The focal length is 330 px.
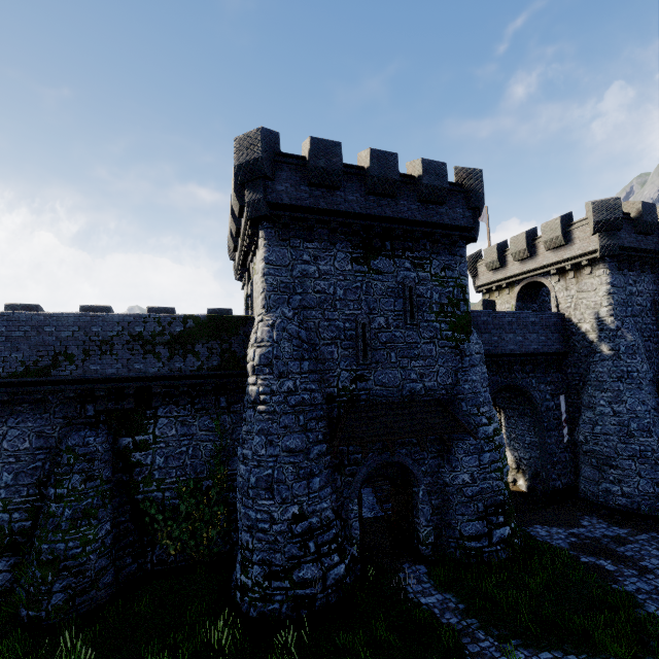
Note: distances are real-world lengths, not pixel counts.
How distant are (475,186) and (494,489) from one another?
1363 cm

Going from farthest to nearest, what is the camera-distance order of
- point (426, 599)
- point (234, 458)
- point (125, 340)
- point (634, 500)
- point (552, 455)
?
point (552, 455)
point (634, 500)
point (234, 458)
point (125, 340)
point (426, 599)

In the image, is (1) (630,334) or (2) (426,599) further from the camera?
(1) (630,334)

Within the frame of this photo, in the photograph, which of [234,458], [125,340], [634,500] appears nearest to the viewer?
[125,340]

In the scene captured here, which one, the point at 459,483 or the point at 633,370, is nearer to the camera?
the point at 459,483

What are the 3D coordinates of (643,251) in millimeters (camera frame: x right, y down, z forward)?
(18689, -4634, 19641)

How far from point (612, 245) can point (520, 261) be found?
19.0 ft

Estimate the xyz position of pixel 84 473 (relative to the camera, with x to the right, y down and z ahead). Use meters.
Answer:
(-8.88, 5.21, 11.96)

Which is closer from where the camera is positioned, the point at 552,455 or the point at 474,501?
the point at 474,501

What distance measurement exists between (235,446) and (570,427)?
2080 centimetres

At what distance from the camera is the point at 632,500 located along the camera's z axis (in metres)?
17.3

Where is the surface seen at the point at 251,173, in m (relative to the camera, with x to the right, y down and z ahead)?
(-2.94, -5.90, 12.46)

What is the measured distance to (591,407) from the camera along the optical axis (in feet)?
63.8

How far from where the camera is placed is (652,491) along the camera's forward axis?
17047 millimetres

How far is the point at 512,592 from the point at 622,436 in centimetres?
1201

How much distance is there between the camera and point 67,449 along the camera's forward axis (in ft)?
39.8

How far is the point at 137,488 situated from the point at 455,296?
52.5 feet

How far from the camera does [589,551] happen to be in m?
13.8

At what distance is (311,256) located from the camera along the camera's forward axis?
527 inches

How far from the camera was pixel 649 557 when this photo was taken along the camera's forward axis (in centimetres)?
1327

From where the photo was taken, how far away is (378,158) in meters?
13.7

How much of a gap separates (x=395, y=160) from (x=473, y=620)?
55.0ft

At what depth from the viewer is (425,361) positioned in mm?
14578
